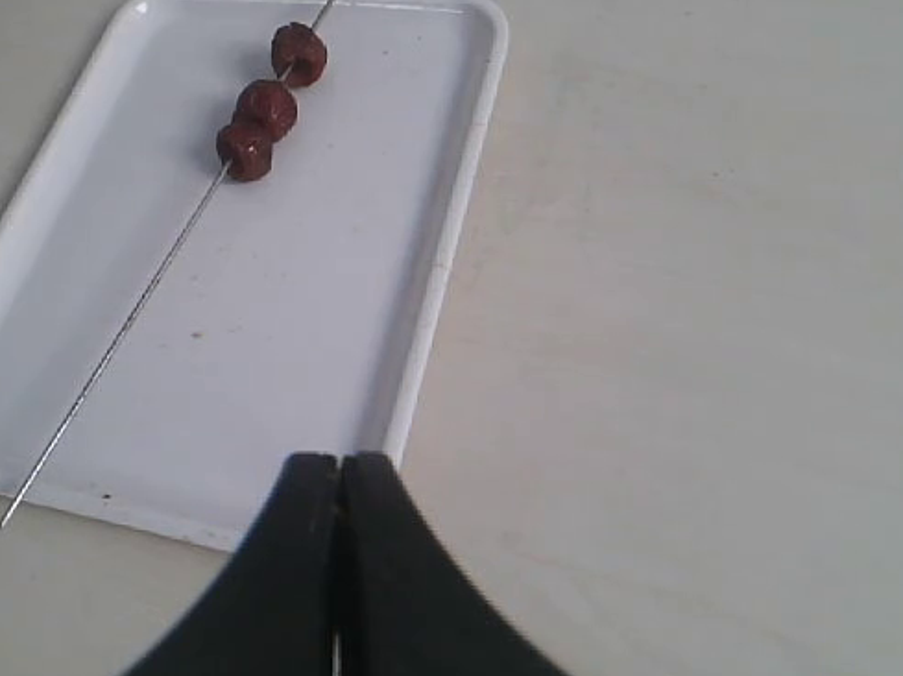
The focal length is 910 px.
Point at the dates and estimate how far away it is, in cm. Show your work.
Pixel: (268, 108)
Opposite edges: (242, 94), (297, 120)
Size in the image = √((297 − 242)² + (120 − 94)²) = 61 px
Physical size ≈ 2.5 cm
Depth = focal length × physical size / size in the image = 910 × 2.5 / 61 = 37.3 cm
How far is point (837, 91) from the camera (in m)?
0.35
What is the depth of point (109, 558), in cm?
30.7
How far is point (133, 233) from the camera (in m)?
0.38
